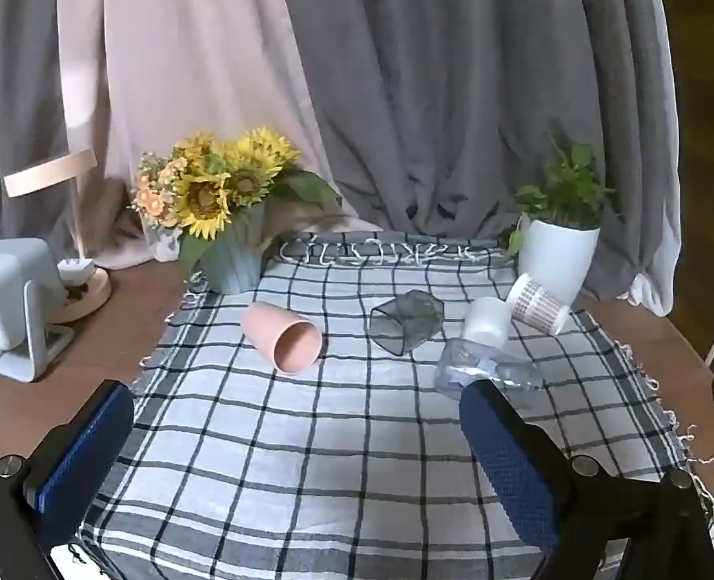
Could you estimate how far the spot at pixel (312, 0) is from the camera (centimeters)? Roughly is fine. ~54 centimeters
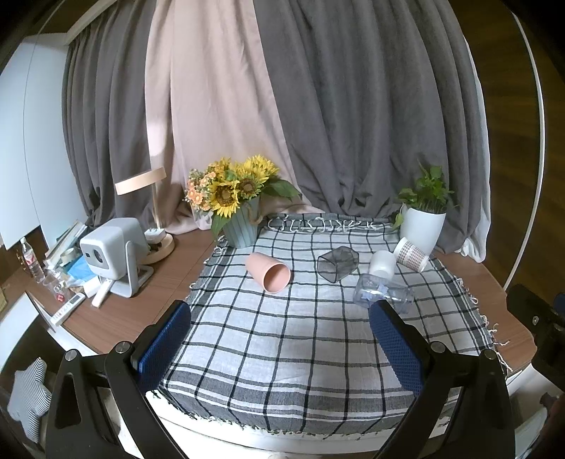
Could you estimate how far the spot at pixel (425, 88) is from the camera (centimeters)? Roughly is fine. ~40 centimeters
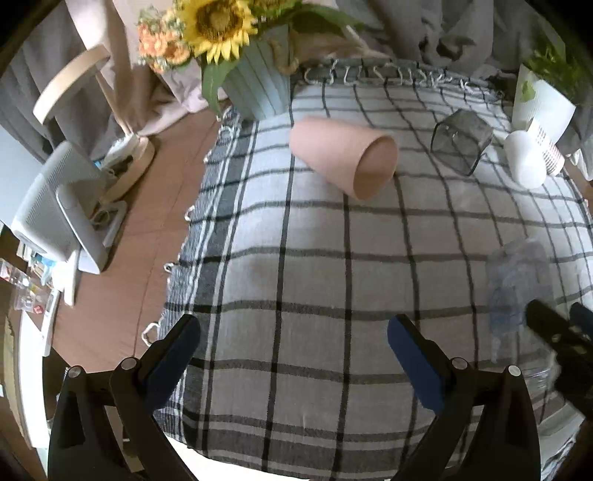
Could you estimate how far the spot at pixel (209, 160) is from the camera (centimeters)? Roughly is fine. ~31 centimeters
